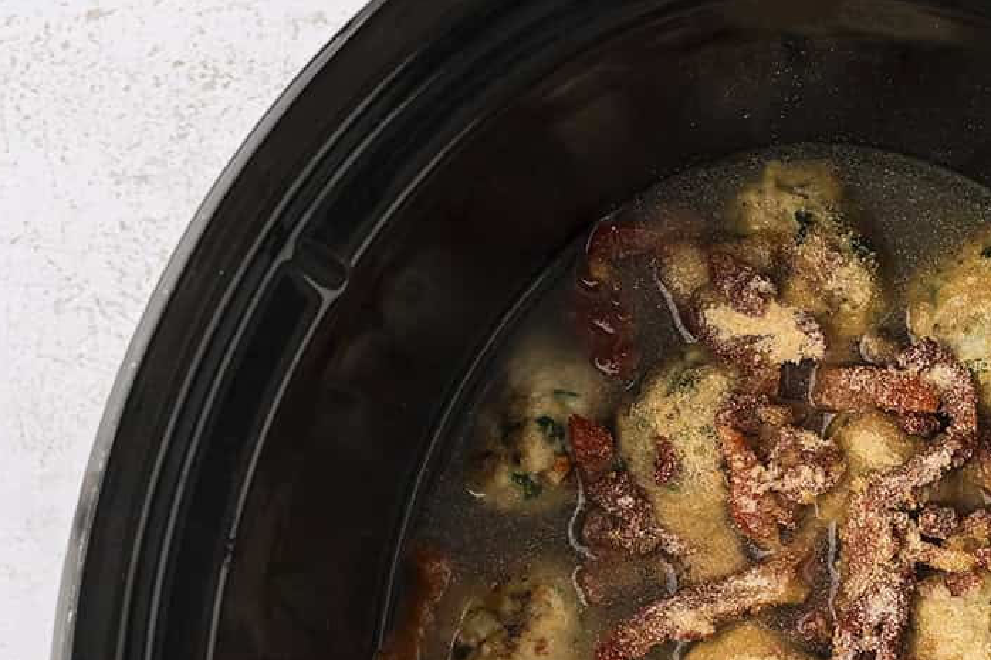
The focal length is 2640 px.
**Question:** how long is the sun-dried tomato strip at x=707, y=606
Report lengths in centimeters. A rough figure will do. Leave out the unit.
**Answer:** 5

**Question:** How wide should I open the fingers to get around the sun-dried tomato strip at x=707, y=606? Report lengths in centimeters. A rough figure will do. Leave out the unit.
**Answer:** 1

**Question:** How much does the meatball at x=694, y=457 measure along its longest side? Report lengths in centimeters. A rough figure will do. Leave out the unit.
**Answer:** 5

